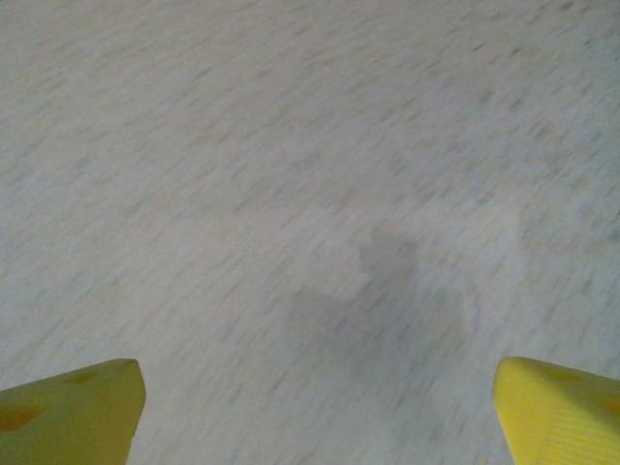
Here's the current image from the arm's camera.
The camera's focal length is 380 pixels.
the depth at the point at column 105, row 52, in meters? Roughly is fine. Maybe 0.22m.
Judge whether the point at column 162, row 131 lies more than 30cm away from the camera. no
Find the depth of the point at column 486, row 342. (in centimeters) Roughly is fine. Its depth is about 18cm.
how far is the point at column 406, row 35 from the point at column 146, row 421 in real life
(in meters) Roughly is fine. About 0.25m, straight-line.
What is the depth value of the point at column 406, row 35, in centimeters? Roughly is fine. About 19cm.
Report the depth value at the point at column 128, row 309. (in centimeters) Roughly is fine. Its depth is about 21cm.
